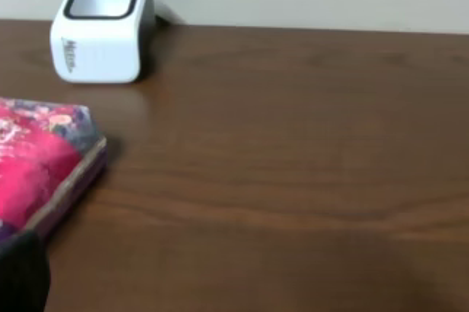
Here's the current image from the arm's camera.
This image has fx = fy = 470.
(1) Which way should the end effector shift to line up with the white barcode scanner, left or right?
Solution: left
(2) How far should I advance the hand so its fingertips are level with the white barcode scanner?
Solution: approximately 37.7 cm
